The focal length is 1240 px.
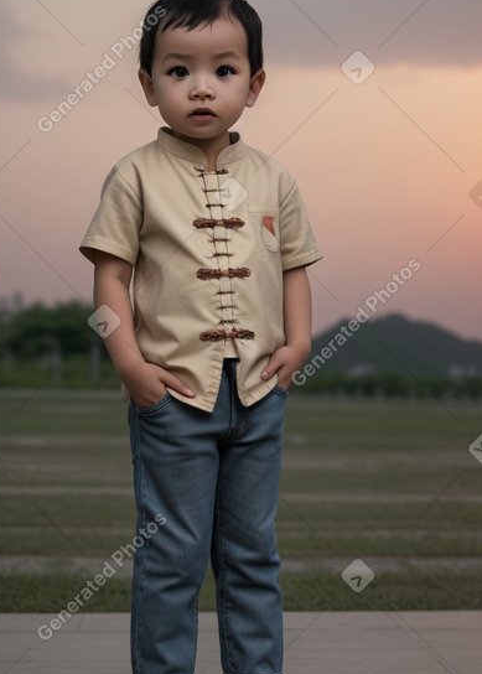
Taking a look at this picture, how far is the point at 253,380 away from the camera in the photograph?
265 centimetres

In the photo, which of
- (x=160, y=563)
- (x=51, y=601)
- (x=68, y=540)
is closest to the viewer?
(x=160, y=563)

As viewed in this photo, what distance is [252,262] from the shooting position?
2.69 metres

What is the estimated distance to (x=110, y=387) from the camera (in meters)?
47.7

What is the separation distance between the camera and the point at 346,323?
14.3ft

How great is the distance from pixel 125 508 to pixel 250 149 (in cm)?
634

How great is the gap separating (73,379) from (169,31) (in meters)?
48.5

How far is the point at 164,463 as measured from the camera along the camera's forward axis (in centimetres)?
261

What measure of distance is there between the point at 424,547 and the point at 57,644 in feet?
12.1

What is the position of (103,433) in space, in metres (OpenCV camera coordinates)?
(-2.41, 1.68, 21.80)

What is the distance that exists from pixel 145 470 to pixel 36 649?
99 centimetres

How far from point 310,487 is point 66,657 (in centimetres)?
850

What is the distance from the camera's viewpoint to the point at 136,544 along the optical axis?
2684mm

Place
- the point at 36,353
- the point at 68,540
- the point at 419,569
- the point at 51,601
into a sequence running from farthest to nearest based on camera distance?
the point at 36,353
the point at 68,540
the point at 419,569
the point at 51,601

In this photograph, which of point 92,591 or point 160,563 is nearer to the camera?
point 160,563

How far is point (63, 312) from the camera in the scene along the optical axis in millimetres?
56763

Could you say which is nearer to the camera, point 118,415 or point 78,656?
point 78,656

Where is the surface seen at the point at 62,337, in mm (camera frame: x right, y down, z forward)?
(-7796, 26, 54333)

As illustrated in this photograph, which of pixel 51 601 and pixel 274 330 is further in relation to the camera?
pixel 51 601

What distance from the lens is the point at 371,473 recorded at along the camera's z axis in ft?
43.4

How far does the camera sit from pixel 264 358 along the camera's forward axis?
2.70 meters

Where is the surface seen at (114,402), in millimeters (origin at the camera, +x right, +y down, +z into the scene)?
(-3824, 1967, 37633)

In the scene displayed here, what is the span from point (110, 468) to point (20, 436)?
7093 millimetres
